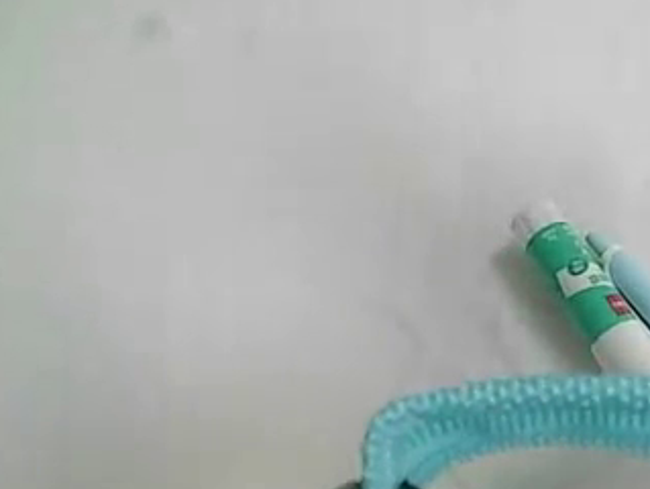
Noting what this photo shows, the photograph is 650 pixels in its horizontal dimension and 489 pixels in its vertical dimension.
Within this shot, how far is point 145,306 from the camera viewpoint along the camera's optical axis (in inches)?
12.45

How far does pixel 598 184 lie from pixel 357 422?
0.11 metres

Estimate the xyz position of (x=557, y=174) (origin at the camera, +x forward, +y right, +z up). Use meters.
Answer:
(0.292, 0.074, 0.022)

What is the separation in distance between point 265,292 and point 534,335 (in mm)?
89

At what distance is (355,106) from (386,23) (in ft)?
0.10

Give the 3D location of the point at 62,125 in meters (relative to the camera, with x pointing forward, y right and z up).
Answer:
(0.340, -0.091, 0.041)

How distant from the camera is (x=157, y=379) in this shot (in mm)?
309

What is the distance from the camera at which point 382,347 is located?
292mm

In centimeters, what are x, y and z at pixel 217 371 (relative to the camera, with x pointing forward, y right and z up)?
(30.4, -3.5, -4.2)

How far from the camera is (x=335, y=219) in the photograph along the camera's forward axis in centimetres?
30.7

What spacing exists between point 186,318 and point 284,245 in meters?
0.04

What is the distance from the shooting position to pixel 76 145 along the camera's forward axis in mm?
337

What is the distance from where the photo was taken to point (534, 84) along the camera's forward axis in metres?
0.30

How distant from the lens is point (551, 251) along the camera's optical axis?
10.65 inches

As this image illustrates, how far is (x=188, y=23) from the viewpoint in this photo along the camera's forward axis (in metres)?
0.34

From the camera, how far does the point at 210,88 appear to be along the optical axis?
0.33 m

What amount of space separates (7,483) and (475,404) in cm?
22.1

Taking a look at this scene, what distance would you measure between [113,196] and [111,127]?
0.03 metres
